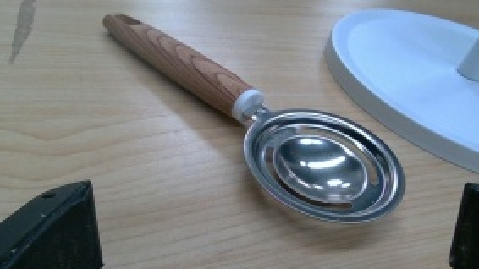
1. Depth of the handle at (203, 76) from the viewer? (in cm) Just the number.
18.6
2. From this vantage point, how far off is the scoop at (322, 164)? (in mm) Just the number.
165
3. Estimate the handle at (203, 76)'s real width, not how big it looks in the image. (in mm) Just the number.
19
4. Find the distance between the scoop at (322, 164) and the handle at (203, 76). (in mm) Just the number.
75
